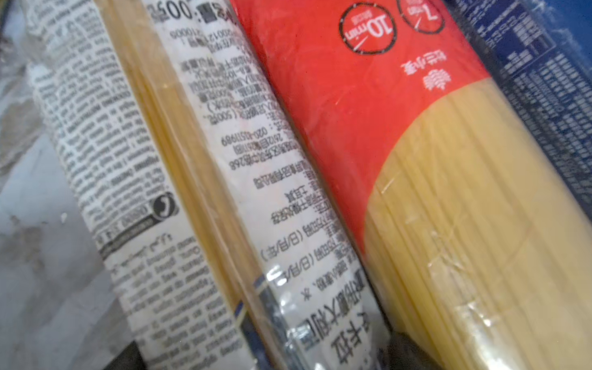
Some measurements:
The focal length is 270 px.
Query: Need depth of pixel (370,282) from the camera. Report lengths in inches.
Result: 3.9 in
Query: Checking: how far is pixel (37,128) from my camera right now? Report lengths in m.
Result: 0.107 m
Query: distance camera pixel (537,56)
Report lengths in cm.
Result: 11.7 cm
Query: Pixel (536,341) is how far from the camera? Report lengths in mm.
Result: 87 mm
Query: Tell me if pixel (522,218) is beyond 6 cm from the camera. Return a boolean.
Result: true
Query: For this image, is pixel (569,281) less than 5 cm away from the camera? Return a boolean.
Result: false
